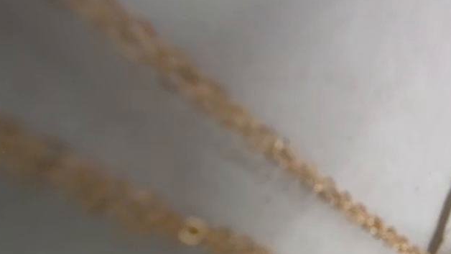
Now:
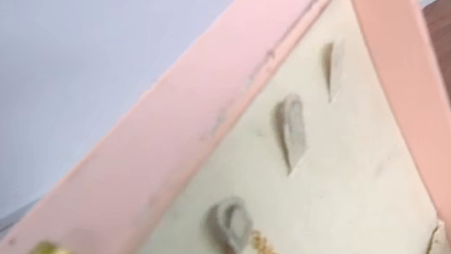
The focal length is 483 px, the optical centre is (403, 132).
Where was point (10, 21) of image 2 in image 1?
out of view
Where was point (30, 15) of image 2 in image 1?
out of view
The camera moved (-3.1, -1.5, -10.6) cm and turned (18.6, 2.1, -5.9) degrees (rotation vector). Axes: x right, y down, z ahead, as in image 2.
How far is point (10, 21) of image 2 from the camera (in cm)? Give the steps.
Same point in image 1: out of view, so can't triangulate
Depth by eye: about 31.2 cm
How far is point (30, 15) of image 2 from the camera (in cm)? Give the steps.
Same point in image 1: out of view, so can't triangulate
Depth by eye: about 31.9 cm
